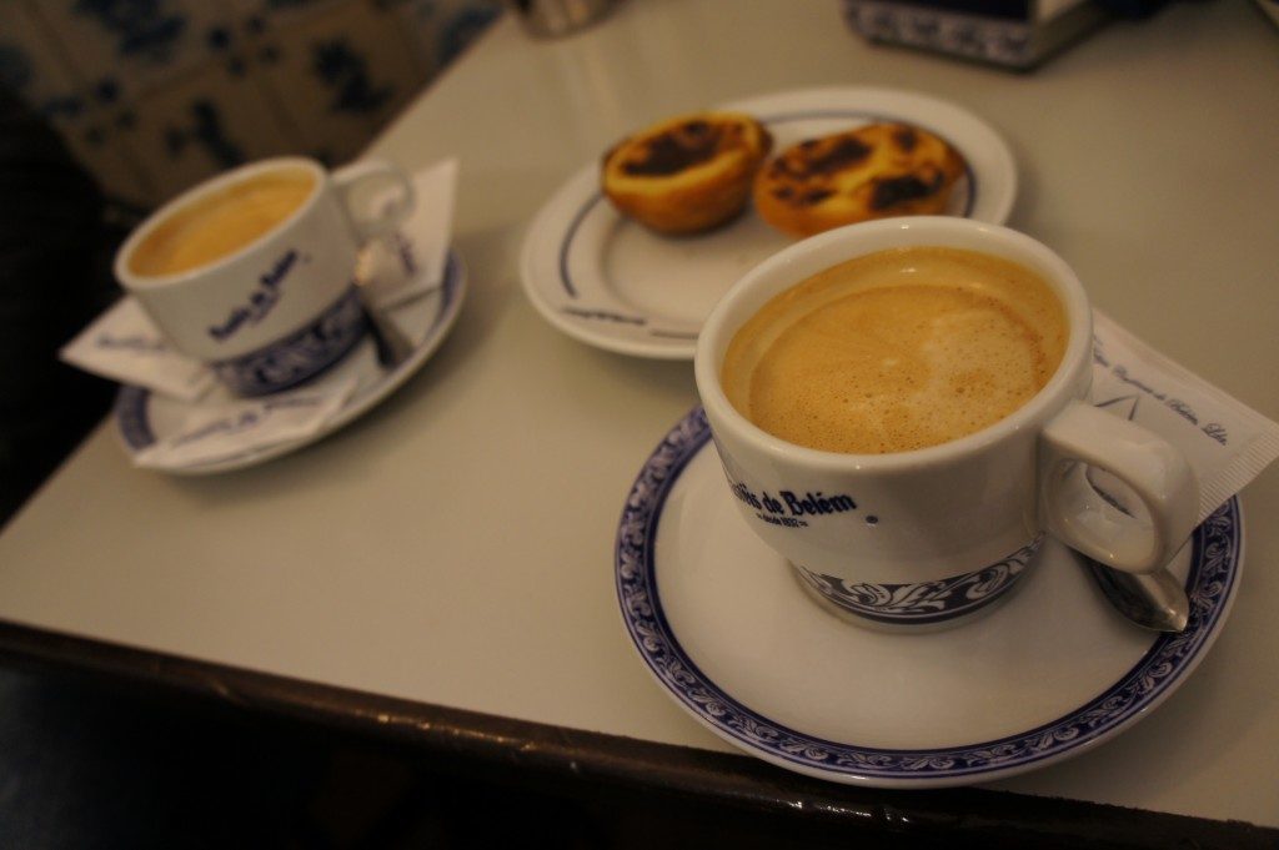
What is the range offset of the second white coffee cup at (264, 267) behind the white ceramic coffee cup at (956, 484)?
(A) 4.1 cm (B) 8.5 cm (C) 17.7 cm
=> C
How far apart are the second white coffee cup at (264, 267) and the white ceramic coffee cup at (956, 484) in real space, point to point?
(A) 27.8 cm (B) 6.7 cm (C) 13.7 cm
=> A
the saucer under white plate at (892, 679) further than 40 cm from cam
(A) Yes (B) No
=> B
depth from camera for the metal spoon at (1144, 597)
(A) 15.7 cm (B) 32.0 cm
=> B
How much more depth does pixel (588, 464) have than pixel (949, 417)?
(A) 2.8 cm (B) 5.7 cm (C) 1.3 cm (D) 11.8 cm
=> D
Pixel (907, 524) or pixel (633, 242): which one is farther away from the camera?
(A) pixel (633, 242) (B) pixel (907, 524)
=> A
